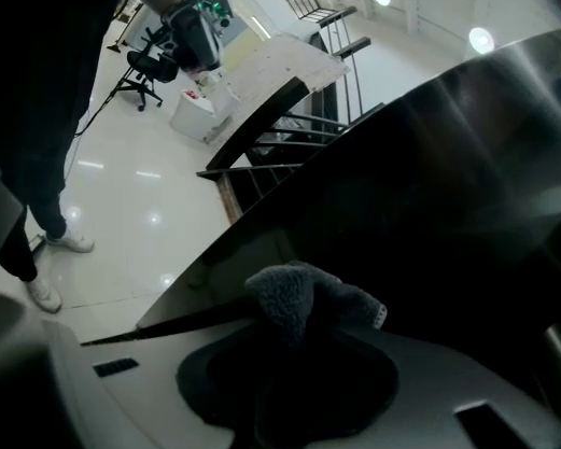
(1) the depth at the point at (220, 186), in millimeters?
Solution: Looks like 1602 mm.
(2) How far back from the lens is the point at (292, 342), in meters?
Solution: 0.082 m, roughly.
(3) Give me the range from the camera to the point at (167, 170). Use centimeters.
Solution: That's 122.3 cm.
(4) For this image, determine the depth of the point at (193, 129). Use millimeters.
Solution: It's roughly 1659 mm from the lens.
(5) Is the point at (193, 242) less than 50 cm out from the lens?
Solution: no
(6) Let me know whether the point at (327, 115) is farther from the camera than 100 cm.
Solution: yes
